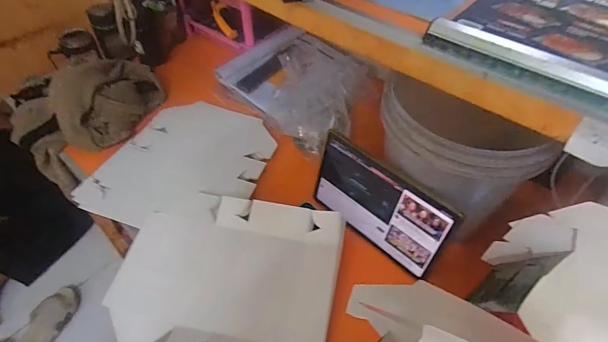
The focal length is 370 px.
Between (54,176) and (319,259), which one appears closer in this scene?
(319,259)

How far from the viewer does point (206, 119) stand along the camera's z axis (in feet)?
2.749

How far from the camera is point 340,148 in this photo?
62.0 centimetres

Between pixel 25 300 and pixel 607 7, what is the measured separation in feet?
6.323

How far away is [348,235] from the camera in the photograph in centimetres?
65.6

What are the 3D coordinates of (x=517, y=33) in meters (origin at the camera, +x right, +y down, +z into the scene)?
(0.268, -0.173, 0.459)

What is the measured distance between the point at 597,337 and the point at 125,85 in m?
0.953

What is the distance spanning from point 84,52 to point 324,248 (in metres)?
0.786

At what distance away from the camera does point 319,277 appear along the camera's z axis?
600 mm

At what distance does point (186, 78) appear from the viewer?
110.4 cm

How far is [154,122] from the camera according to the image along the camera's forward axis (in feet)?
2.779

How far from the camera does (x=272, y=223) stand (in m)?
0.661

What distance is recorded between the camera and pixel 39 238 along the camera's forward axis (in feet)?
4.859

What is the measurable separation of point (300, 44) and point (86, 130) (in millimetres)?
539

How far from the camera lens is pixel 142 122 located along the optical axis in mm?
875

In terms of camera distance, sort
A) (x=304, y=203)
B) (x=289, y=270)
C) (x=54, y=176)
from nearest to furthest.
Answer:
(x=289, y=270) < (x=304, y=203) < (x=54, y=176)

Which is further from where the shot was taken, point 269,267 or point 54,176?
point 54,176

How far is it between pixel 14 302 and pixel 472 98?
1731mm

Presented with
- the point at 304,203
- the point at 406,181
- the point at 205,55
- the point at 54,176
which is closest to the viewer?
the point at 406,181

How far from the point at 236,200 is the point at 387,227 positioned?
0.274 meters

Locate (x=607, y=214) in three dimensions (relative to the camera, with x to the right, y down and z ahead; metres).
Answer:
(0.314, 0.044, 0.379)

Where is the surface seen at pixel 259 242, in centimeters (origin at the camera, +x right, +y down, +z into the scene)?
(-7.7, 12.5, 64.4)
